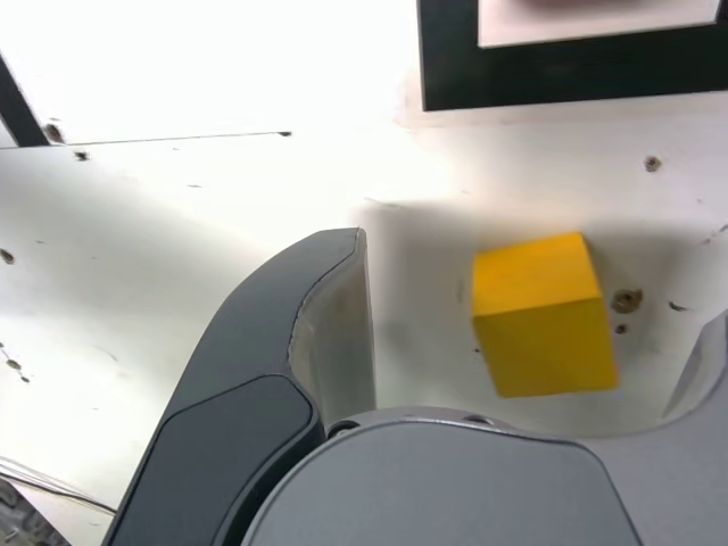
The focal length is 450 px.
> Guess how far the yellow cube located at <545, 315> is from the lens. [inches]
Looks like 5.3 in.
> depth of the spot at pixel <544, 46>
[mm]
The spot at pixel <544, 46> sits about 131 mm away.
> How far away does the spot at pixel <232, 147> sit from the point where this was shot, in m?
0.177 m, roughly.
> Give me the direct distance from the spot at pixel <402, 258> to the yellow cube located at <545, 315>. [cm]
It's about 6.7 cm.
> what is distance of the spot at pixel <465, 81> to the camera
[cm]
I'd estimate 14.2 cm.
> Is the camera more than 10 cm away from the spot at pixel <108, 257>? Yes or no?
Yes
